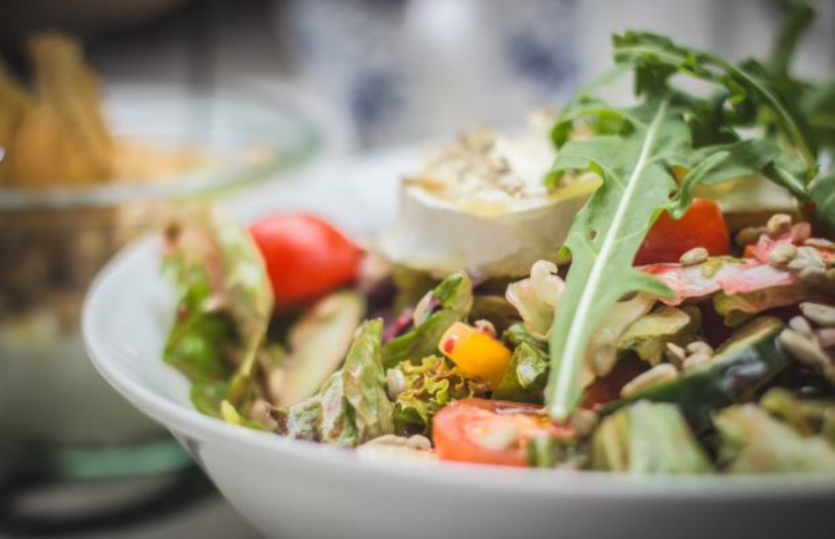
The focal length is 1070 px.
[INFO] the frilly lettuce at <217, 301>_width: 2.5cm
[INFO] the sunflower seed at <651, 379> length: 1.1cm
[INFO] the sunflower seed at <651, 379> depth value: 20.4cm
[INFO] nearer of the frilly lettuce at <217, 301> and the arugula leaf at <649, 179>: The arugula leaf
[INFO] the halved cherry tomato at <485, 421> real-world length: 2.7cm
